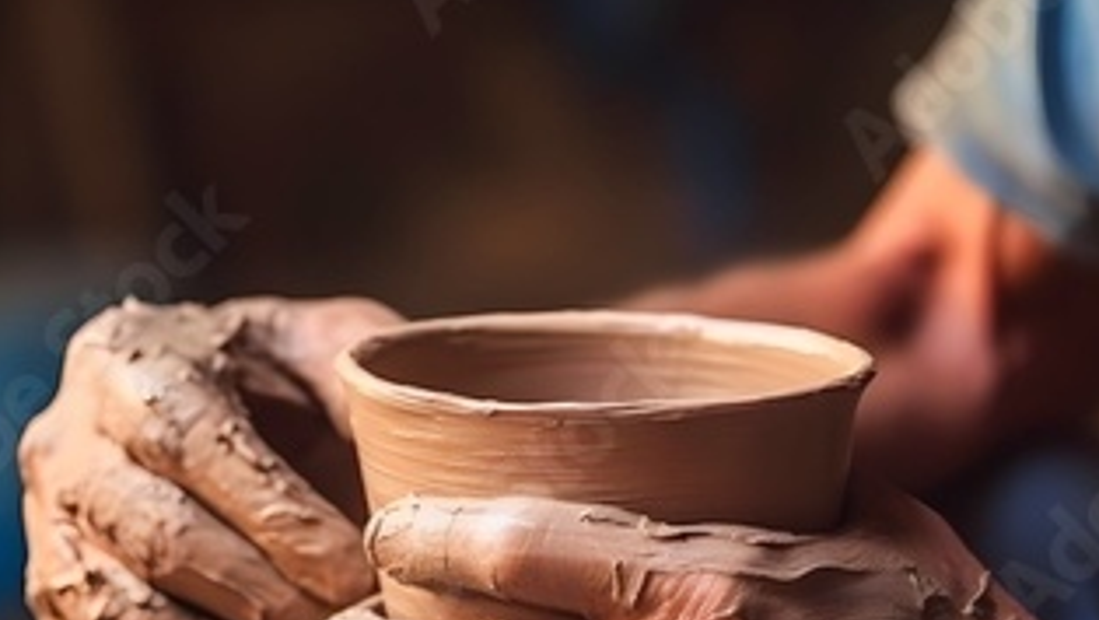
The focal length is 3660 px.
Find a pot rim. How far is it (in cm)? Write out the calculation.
Position in the image: (603, 324)
Endpoints: (337, 366), (869, 359)
Span in the image = √((869 − 337)² + (366 − 359)²) = 532 px
Actual span ≈ 10.5 cm
Depth = focal length × actual span ÷ span in the image = 3660 × 10.5 ÷ 532 = 72.2 cm
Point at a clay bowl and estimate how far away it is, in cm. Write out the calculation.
Position in the image: (603, 425)
Endpoints: (358, 446), (855, 404)
Span in the image = √((855 − 358)² + (446 − 404)²) = 499 px
Actual span ≈ 9.6 cm
Depth = focal length × actual span ÷ span in the image = 3660 × 9.6 ÷ 499 = 70.4 cm
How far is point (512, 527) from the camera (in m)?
0.687
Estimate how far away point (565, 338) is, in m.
0.770
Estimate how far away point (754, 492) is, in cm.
70.1
